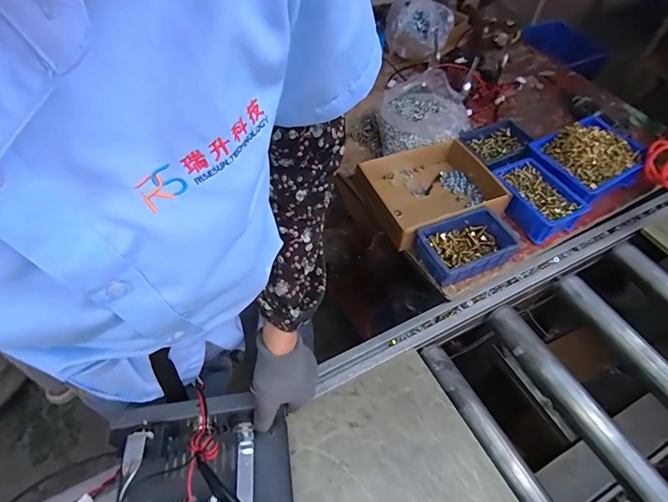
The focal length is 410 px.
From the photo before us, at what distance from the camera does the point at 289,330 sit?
17.12 inches

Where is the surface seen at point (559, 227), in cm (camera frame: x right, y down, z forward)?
(38.3, -4.0, 70.0)

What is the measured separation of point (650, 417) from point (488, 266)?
2.287 feet

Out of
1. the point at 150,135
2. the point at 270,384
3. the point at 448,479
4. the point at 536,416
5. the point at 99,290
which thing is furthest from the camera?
the point at 536,416

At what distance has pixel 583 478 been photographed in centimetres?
73.8

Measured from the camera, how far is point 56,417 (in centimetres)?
124.7

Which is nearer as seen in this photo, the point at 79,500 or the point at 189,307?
the point at 189,307

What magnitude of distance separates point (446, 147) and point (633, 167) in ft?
1.075

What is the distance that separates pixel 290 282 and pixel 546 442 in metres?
0.842

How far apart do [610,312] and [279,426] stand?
1.859ft

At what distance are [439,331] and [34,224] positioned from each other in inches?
22.41

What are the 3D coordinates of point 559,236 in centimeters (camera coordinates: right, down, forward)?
(39.4, -2.5, 72.0)

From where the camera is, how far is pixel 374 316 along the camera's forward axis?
1.202 m

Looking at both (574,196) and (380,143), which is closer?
(574,196)

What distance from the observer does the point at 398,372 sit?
0.591 metres

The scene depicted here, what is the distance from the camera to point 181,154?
0.675 feet

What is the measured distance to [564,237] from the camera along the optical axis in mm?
739

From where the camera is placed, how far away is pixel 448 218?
68.5cm

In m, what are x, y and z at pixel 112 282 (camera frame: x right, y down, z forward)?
(-0.124, 0.017, 0.227)

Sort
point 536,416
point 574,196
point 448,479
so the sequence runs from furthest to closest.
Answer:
point 536,416, point 574,196, point 448,479

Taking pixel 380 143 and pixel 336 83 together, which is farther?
pixel 380 143

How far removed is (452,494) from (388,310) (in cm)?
67.8

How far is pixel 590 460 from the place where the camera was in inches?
28.43
